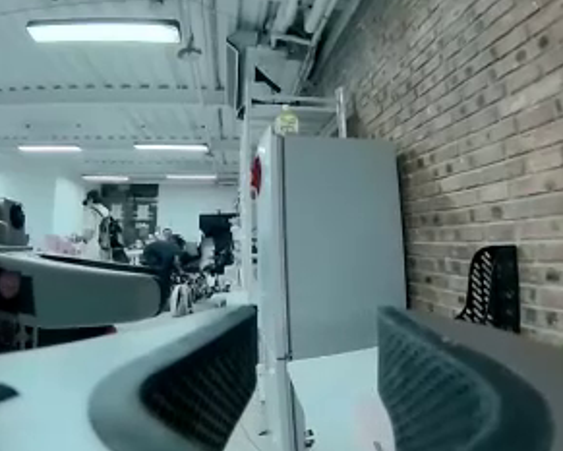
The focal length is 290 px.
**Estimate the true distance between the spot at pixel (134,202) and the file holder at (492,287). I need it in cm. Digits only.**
480.3

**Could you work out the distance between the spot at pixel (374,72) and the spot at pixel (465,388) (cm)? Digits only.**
160.0

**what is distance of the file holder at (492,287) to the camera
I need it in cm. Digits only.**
71.2

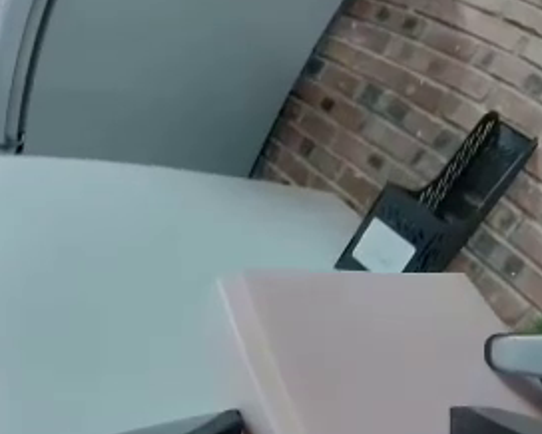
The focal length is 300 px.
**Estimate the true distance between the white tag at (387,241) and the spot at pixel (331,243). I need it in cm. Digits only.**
12.6

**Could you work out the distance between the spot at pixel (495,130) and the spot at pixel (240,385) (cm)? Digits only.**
55.7

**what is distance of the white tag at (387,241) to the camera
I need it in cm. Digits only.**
31.7

